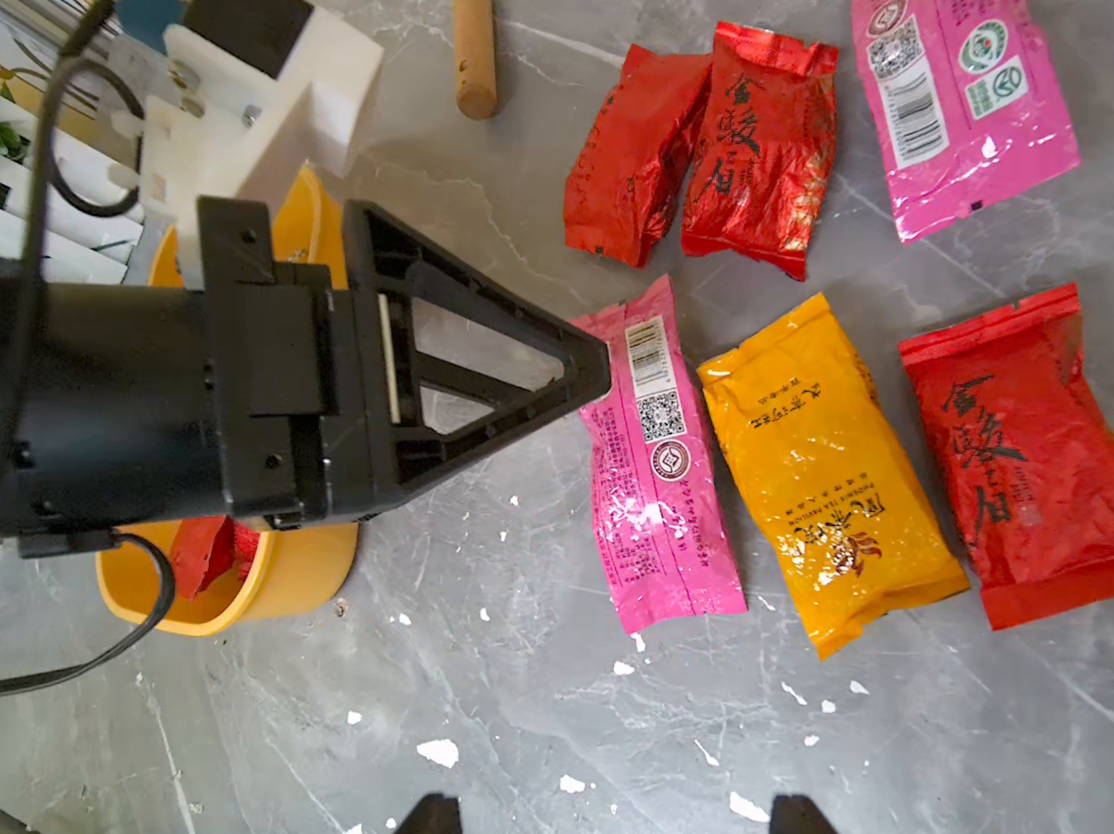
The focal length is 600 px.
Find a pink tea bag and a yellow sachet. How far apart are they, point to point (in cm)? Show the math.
Pink tea bag: pixel (671, 573), depth ≈ 24.4 cm
Yellow sachet: pixel (813, 454), depth ≈ 20.8 cm
Offset across the image ≈ 6.3 cm
Depth offset = 24.4 − 20.8 = 3.6 cm
Distance = √(offset across the image² + depth offset²) = √(6.3² + 3.6²) = 7.3 cm
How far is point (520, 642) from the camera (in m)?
0.291
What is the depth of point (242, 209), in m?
0.134
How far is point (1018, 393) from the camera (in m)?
0.186
